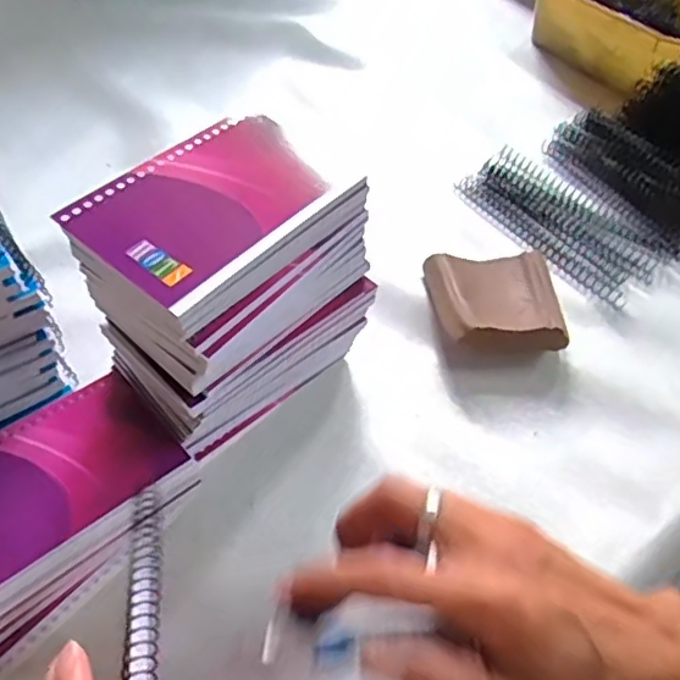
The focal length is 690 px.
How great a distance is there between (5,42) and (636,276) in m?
0.613

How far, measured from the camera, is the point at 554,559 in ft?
0.857

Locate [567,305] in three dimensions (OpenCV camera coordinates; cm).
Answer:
(16.3, -2.4, 49.5)

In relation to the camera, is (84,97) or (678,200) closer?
(678,200)

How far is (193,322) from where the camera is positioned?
0.988ft

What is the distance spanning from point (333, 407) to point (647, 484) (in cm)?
19.5

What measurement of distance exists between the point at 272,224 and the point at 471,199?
289 mm

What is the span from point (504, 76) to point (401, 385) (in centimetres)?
43.9

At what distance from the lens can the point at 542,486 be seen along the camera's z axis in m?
0.405

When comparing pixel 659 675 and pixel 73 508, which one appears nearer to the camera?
pixel 659 675

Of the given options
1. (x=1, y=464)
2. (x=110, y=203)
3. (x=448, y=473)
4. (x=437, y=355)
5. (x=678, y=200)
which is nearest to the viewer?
(x=110, y=203)

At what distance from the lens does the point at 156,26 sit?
2.290 ft

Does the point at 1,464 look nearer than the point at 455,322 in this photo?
Yes

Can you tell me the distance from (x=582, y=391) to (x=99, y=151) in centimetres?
43.8

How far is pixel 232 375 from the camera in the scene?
362 millimetres

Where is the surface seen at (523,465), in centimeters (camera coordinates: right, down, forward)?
(10.9, 7.5, 41.3)

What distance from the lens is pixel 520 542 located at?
261 millimetres

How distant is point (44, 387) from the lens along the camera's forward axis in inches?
16.47

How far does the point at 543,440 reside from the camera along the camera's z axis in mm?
427

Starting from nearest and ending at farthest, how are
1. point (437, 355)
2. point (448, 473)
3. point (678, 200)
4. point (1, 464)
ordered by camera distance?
point (1, 464), point (448, 473), point (437, 355), point (678, 200)

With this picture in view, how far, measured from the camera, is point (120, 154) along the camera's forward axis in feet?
1.965

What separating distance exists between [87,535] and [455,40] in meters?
0.697

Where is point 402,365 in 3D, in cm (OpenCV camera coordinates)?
(4.2, 1.7, 46.2)
